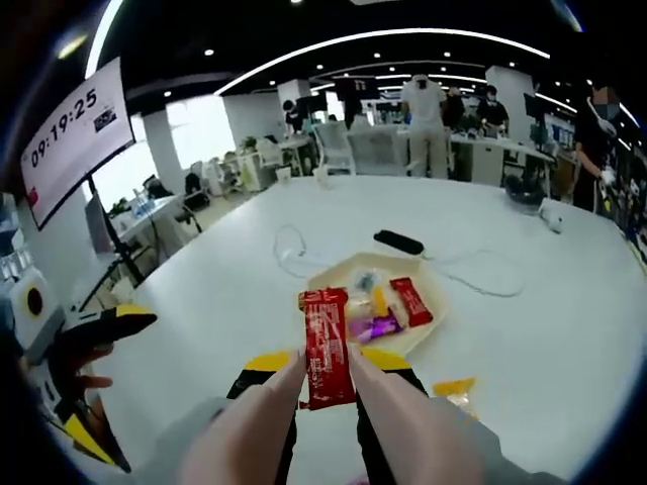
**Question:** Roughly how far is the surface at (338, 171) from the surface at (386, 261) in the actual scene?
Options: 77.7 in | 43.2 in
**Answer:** 77.7 in

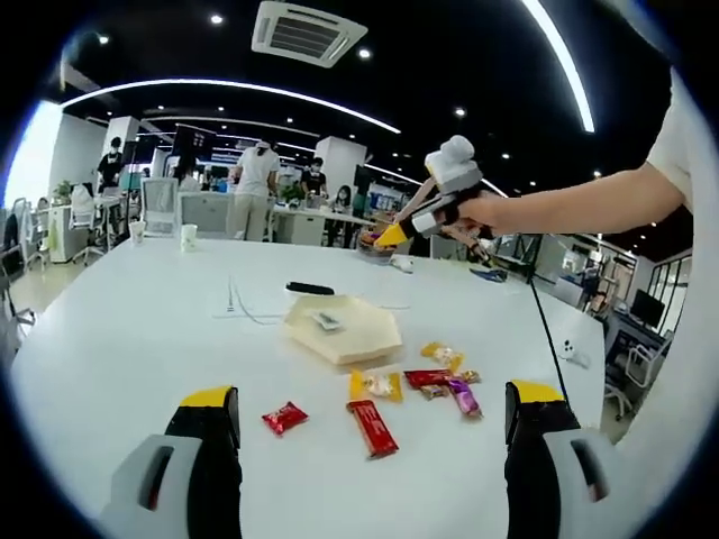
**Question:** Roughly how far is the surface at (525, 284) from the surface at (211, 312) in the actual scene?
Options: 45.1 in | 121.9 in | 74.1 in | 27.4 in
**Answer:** 74.1 in

